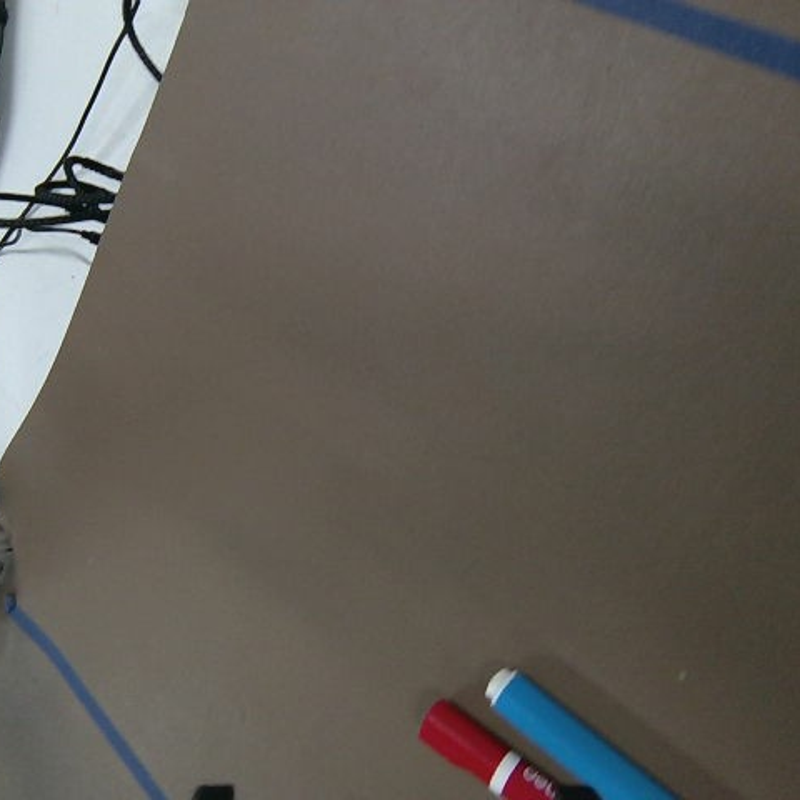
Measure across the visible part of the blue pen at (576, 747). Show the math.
Physical span ≈ 1.7 cm
Edges: (562, 766), (591, 730)
Span in the image = √((591 − 562)² + (766 − 730)²) = 46 px
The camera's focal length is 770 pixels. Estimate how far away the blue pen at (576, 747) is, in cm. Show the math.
Depth = focal length × physical span / span in the image = 770 × 1.7 / 46 = 28.5 cm
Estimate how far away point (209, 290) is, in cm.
37.4
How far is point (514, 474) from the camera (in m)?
0.284
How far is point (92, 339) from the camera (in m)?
0.423
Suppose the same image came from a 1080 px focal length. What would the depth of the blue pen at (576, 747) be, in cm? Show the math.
Depth = focal length × physical span / span in the image = 1080 × 1.7 / 46 = 39.9 cm
